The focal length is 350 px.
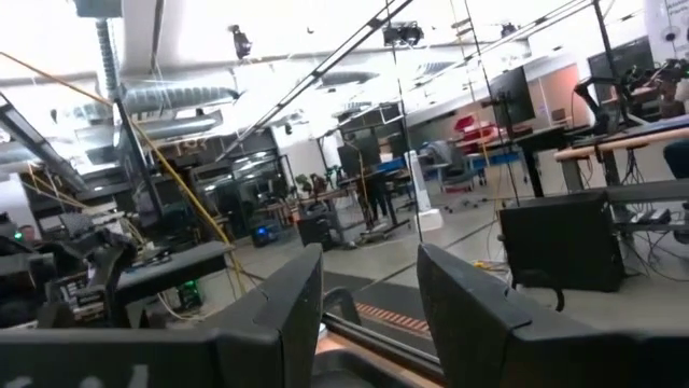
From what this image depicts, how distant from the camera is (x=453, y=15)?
5.021 meters

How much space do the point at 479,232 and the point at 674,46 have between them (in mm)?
2382

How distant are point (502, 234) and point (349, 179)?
2.625m

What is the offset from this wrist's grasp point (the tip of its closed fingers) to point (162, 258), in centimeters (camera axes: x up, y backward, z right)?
(-21.3, -117.6, -68.2)

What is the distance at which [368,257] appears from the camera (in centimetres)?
399.7

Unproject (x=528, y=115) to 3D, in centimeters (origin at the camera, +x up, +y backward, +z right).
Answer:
(59.0, -255.6, 137.0)

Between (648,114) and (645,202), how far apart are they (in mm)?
793

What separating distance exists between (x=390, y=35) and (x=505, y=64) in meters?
1.779

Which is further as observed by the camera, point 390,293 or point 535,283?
point 390,293

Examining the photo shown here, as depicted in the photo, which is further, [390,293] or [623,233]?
[390,293]

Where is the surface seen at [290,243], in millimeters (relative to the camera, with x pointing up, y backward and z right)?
(-708, -5215, -789)

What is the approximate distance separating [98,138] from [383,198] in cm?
354.8

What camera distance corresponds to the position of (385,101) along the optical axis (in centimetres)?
549.3

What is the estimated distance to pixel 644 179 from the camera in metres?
2.388

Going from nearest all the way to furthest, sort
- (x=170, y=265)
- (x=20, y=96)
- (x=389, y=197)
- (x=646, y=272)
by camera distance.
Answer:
(x=170, y=265)
(x=646, y=272)
(x=20, y=96)
(x=389, y=197)

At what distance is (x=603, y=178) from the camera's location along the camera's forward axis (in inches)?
97.71

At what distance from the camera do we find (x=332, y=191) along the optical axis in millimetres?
4952

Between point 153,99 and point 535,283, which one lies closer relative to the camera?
point 535,283

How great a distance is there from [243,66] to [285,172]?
164.4cm

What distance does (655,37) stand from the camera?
319.3cm

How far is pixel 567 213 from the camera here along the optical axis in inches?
78.34

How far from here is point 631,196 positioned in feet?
6.606

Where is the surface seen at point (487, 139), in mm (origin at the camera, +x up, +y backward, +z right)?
(864, -5348, 2226)

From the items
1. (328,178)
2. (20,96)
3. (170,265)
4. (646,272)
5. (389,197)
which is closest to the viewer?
(170,265)

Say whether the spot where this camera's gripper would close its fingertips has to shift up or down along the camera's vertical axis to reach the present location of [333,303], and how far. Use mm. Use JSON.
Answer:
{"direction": "down", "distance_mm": 201}

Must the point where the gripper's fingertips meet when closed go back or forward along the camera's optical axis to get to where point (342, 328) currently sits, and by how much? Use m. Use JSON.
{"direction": "forward", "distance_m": 0.498}

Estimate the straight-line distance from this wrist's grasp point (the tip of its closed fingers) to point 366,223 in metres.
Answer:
4.654
